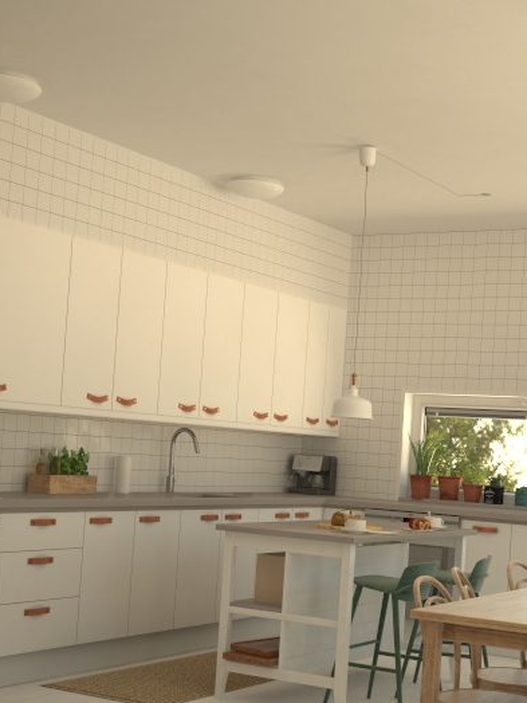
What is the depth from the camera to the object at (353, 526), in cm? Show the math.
Edge pixels: (316, 524), (381, 527)
Real size parallel to the image plane: about 33.5 cm
Apparent size = sqrt((381 - 316)^2 + (527 - 524)^2) = 65 px
Focal length: about 1190 px
Distance = focal length * real size / apparent size = 1190 * 33.5 / 65 = 613.3 cm
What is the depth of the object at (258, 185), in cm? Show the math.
Edge pixels: (226, 181), (283, 191)
Real size parallel to the image plane: about 35.6 cm
Apparent size = sqrt((283 - 226)^2 + (191 - 181)^2) = 58 px
Distance = focal length * real size / apparent size = 1190 * 35.6 / 58 = 730.4 cm
